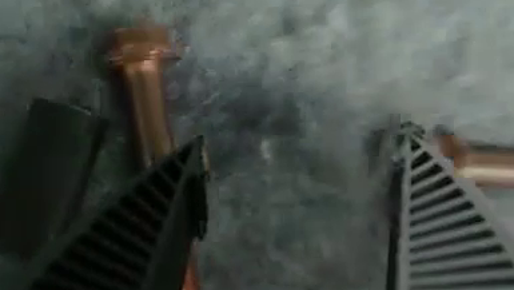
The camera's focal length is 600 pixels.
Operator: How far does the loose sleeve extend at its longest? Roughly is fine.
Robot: 33 millimeters
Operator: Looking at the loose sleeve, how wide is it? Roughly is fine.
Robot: 18 millimeters
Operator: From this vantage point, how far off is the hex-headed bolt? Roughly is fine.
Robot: 139 millimeters
